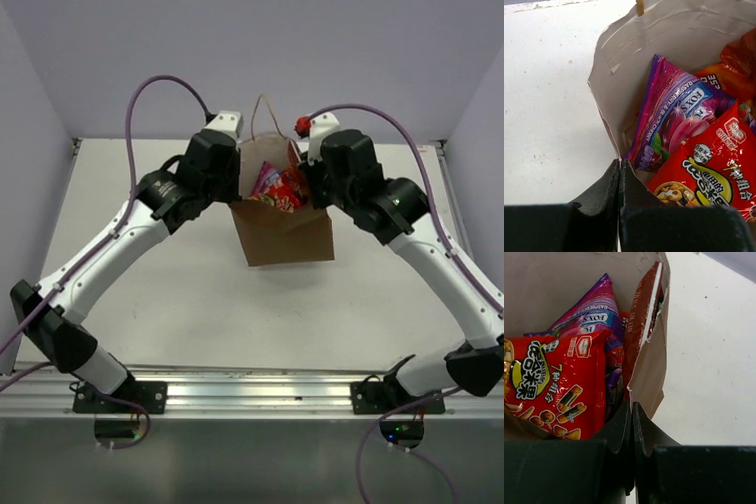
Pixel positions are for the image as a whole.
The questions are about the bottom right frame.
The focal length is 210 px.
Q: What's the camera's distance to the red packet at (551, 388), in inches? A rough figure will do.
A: From the lens, the red packet at (551, 388) is about 7 in away.
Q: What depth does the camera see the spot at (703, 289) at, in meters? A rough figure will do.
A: The camera is separated from the spot at (703, 289) by 0.52 m.
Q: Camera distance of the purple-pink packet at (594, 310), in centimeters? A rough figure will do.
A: The purple-pink packet at (594, 310) has a depth from the camera of 21 cm.
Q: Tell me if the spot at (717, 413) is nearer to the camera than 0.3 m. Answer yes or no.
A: No.
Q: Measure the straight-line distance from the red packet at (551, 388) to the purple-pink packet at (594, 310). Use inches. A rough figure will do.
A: Between the red packet at (551, 388) and the purple-pink packet at (594, 310), the distance is 3 in.
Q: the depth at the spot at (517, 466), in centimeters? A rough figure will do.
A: The spot at (517, 466) is at a depth of 3 cm.
